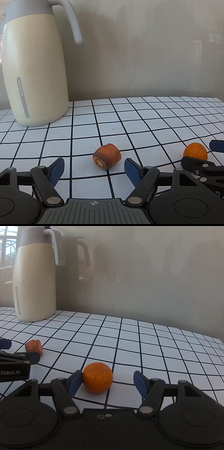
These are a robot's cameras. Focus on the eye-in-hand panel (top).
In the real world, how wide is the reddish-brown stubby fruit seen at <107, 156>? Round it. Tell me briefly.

About 0.03 meters across.

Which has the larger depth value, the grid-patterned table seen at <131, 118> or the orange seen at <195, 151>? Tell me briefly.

The grid-patterned table, by depth.

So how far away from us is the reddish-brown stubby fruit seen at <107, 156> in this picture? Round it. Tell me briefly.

Maybe 0.16 meters.

